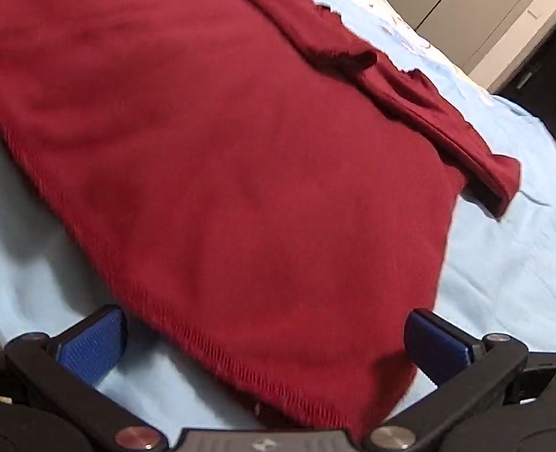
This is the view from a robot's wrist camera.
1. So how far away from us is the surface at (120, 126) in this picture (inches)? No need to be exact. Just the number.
7
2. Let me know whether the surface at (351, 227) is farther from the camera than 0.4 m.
Nope
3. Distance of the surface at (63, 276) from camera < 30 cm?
Yep
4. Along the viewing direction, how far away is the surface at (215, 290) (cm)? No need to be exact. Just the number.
15
